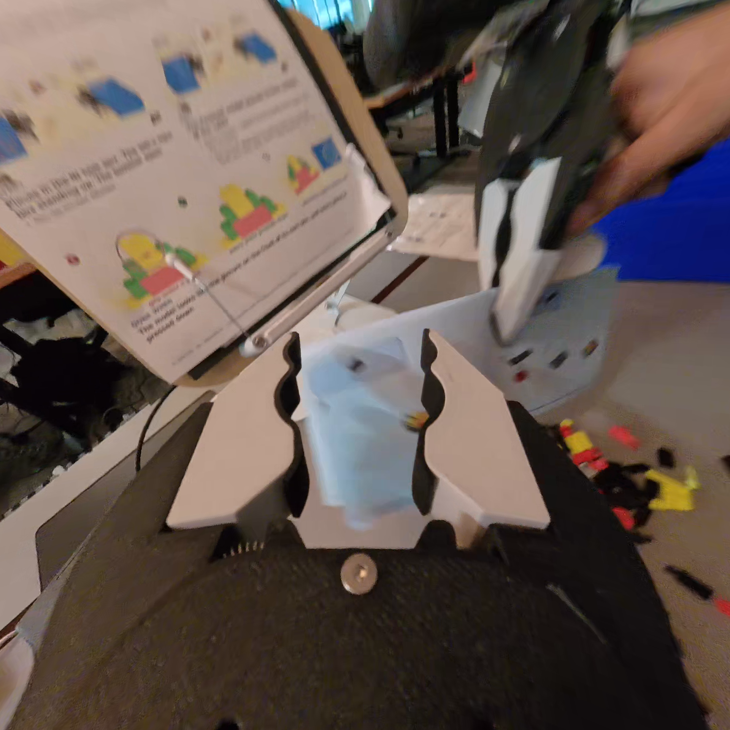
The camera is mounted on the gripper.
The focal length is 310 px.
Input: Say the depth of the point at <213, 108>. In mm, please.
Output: The point at <213, 108> sits about 255 millimetres away.
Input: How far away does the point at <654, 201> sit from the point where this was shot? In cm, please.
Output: I'd estimate 31.6 centimetres.
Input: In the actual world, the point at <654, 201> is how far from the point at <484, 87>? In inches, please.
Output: I get 122.8 inches.
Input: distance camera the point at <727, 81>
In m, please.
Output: I'd estimate 0.132 metres.
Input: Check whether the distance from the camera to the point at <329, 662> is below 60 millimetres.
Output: Yes
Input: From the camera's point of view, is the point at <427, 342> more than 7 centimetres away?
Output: Yes
